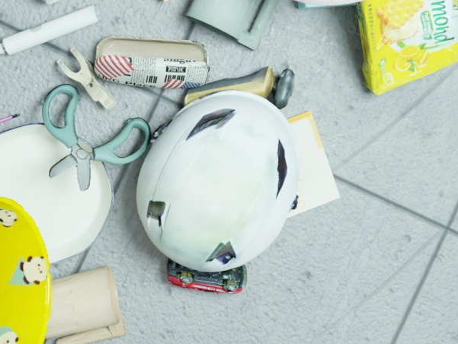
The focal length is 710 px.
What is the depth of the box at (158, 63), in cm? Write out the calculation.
Endpoints: (94, 61), (209, 69)
Physical size ≈ 16.3 cm
Size in the image = sqrt((209 - 94)^2 + (69 - 61)^2) = 115 px
Depth = focal length * physical size / size in the image = 710 * 16.3 / 115 = 100.6 cm
